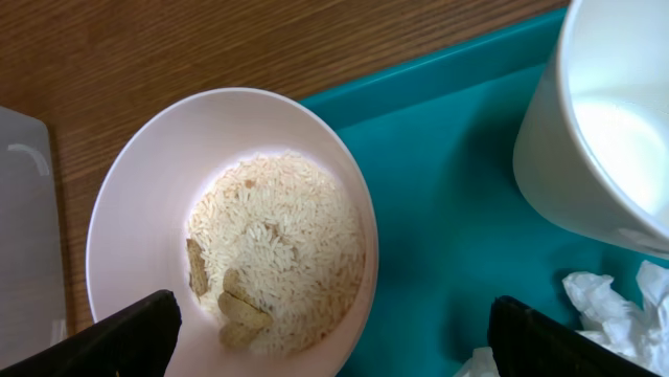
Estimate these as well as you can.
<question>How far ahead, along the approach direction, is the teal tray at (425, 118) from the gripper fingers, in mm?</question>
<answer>82</answer>
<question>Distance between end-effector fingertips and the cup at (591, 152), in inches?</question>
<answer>3</answer>
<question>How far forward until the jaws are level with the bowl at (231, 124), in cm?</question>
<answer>7</answer>
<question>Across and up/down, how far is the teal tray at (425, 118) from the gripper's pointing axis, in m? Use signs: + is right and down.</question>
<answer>+0.04, -0.03</answer>
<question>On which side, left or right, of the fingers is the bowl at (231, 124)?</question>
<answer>left</answer>
